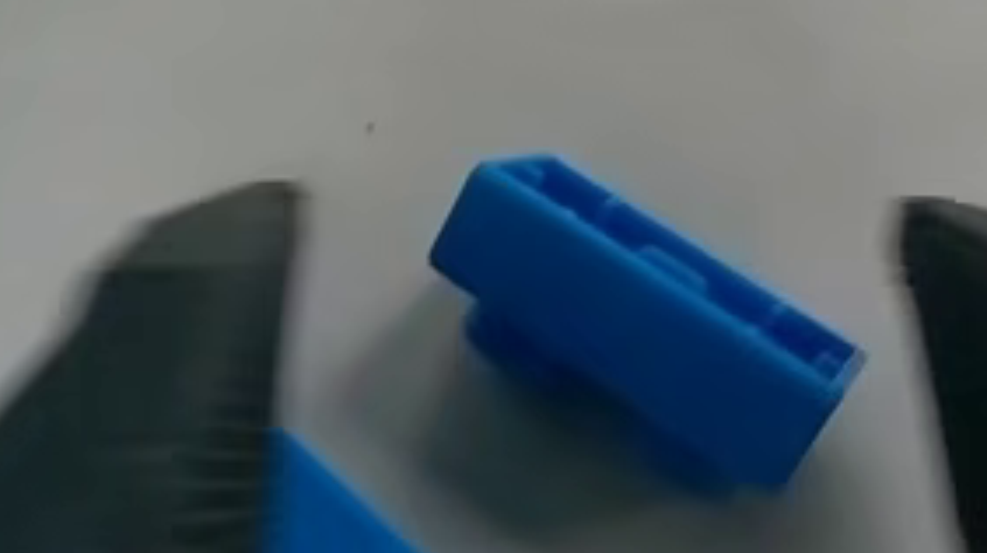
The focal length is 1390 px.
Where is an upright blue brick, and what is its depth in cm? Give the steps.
Pixel: (642, 323)
Endpoints: (449, 211), (813, 440)
Span in the image = sqrt((813 - 449)**2 + (440 - 211)**2) = 430 px
Real span ~ 3.3 cm
Depth = focal length * real span / span in the image = 1390 * 3.3 / 430 = 10.7 cm
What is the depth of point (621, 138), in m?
0.12
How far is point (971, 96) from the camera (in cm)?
12.0
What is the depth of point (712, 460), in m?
0.10
